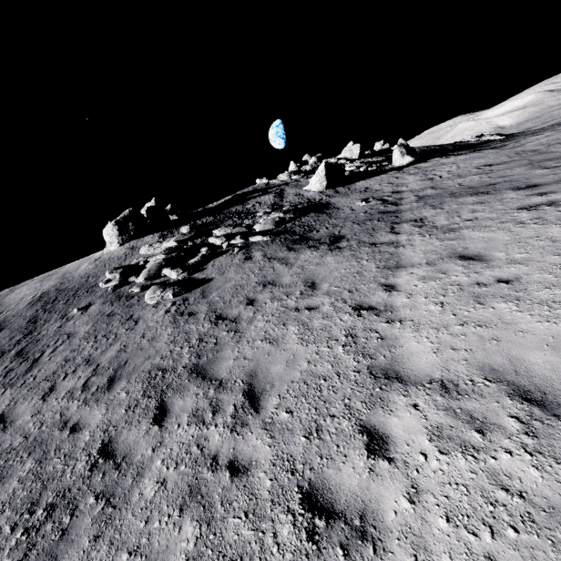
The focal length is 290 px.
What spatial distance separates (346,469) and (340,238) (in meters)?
9.42

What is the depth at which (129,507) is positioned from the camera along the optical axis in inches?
167

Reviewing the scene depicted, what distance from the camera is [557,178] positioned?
367 inches

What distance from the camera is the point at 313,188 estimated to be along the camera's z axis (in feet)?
72.5

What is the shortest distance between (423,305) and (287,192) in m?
19.3

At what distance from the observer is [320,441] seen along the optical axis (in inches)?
163

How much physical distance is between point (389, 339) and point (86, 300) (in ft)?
44.4

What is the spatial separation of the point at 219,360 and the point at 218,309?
105 inches

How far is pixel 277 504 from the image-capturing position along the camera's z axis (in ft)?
11.7

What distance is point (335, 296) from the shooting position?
7.69 m

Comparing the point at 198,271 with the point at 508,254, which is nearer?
the point at 508,254

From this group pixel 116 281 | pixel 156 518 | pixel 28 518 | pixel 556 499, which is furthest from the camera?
pixel 116 281

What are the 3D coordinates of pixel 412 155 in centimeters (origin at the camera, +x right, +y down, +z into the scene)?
(1194, -1135, 2642)

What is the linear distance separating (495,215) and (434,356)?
20.5 feet

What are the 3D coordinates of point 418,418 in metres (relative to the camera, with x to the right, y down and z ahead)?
(1.84, 1.84, 3.88)

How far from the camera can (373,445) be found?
150 inches

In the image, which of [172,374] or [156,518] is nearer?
[156,518]

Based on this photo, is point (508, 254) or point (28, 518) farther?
point (508, 254)

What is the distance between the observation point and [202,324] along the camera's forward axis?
8649 mm

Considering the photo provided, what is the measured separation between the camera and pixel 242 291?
9.96 m

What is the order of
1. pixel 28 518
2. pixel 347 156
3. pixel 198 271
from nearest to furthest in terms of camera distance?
pixel 28 518, pixel 198 271, pixel 347 156

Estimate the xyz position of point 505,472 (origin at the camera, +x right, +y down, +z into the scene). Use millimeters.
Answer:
(2291, 1948, 2961)

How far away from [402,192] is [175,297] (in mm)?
13050
